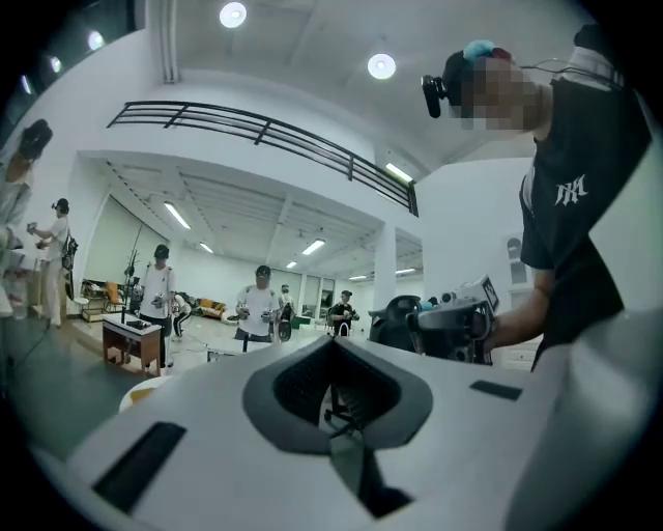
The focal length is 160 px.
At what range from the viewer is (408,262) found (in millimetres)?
4566

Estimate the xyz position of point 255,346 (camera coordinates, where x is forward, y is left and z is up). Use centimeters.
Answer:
(145.1, 79.4, -88.5)

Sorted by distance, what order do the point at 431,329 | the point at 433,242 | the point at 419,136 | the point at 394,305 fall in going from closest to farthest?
the point at 431,329
the point at 394,305
the point at 433,242
the point at 419,136

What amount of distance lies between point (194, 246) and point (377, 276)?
249.61 inches

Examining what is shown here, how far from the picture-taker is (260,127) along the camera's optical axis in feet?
5.88

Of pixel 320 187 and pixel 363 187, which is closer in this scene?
pixel 320 187

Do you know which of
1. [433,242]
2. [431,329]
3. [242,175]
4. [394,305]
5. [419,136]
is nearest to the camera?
[431,329]

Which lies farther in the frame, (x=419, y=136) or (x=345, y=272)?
(x=345, y=272)

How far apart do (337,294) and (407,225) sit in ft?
14.44

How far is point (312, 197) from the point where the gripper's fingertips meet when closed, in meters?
2.02

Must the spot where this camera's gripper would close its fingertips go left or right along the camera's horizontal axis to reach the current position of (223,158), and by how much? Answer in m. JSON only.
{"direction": "left", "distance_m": 1.236}

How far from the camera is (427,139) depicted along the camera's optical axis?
10.589 feet

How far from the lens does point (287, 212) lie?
2542 millimetres

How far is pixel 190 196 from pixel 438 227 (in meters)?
4.52

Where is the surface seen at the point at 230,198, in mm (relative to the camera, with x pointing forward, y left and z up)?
(2364, 1753, 1140)

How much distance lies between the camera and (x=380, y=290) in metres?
2.10

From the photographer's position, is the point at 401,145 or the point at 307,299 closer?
the point at 401,145

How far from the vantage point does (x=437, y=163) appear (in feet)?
12.74

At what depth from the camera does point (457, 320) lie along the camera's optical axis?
0.17 m

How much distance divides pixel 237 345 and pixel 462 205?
3.52 meters

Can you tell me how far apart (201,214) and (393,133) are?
4.96 m

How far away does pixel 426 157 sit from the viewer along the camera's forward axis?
12.294 ft

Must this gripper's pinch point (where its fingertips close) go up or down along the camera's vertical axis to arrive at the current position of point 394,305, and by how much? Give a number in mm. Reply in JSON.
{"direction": "down", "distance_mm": 184}

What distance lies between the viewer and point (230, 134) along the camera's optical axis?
156.4cm

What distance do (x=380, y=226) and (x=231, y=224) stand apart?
331.1 centimetres

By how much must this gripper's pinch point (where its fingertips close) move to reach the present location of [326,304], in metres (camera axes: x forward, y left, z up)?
(6.529, 0.162, -1.723)

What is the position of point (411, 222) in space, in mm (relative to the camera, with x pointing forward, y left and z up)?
(2643, -1497, 755)
